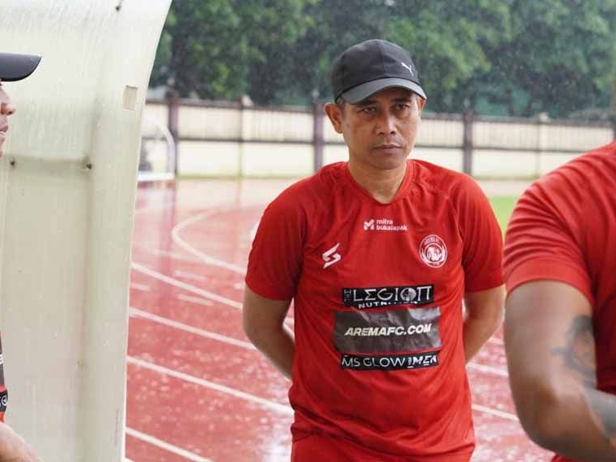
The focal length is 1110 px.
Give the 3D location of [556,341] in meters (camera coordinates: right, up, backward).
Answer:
(0.32, -0.14, -1.43)

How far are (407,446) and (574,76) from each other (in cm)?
4908

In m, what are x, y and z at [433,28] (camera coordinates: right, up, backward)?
(5.11, 8.21, -45.09)

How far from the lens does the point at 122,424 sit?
11.8ft

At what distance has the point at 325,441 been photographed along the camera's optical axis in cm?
293

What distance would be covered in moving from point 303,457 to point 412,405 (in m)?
0.33

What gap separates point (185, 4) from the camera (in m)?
41.3

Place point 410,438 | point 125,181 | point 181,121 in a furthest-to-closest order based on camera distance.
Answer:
1. point 181,121
2. point 125,181
3. point 410,438

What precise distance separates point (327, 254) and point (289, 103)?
4304 centimetres

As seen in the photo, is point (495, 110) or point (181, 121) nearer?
point (181, 121)

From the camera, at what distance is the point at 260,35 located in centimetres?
4267

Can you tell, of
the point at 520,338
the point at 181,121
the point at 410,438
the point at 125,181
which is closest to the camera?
the point at 520,338

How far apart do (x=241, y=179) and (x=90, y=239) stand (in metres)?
30.9

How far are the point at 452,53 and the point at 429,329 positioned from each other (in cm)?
4335

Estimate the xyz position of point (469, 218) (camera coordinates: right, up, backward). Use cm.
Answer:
(45, 3, -308)

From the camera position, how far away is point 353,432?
2873 mm

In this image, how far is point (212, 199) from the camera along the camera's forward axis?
86.7ft

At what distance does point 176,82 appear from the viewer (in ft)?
135

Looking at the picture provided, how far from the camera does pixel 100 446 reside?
11.6 ft

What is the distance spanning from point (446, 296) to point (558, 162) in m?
39.1

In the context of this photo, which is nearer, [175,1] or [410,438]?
[410,438]

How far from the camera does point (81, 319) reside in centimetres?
350
